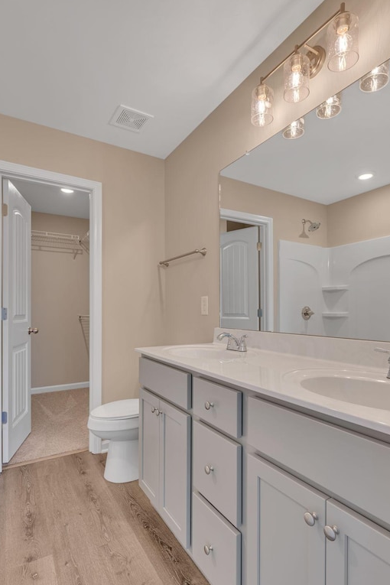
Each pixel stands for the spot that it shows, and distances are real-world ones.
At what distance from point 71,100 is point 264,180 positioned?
1363mm

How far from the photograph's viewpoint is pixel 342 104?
1388 mm

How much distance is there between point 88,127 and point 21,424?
7.70 ft

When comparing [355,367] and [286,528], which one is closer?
[286,528]

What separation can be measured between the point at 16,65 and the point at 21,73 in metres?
0.05

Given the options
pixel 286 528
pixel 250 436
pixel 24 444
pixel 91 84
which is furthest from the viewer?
pixel 24 444

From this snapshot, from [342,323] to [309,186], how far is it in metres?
0.67

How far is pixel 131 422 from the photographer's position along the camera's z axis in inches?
78.4

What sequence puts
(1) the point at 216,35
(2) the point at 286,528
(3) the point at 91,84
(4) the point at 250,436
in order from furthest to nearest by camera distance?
(3) the point at 91,84
(1) the point at 216,35
(4) the point at 250,436
(2) the point at 286,528

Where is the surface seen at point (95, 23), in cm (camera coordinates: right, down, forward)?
(-47, -127, 165)

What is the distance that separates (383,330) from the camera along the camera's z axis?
3.94 ft

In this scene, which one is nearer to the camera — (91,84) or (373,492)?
(373,492)

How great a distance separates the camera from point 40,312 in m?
4.31

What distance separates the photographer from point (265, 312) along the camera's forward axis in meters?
1.74

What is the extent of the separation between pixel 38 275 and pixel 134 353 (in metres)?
2.37

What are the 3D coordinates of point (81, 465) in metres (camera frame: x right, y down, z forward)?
(-0.81, 1.24, 2.24)

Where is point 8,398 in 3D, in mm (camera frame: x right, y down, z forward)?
(-1318, 751, 2254)

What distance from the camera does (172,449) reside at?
1433 millimetres

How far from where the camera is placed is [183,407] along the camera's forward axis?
1.35 m

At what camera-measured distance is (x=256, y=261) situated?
185 centimetres

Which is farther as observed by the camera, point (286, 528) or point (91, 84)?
point (91, 84)

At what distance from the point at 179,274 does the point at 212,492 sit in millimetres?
1768

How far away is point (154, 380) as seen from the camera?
5.37 feet
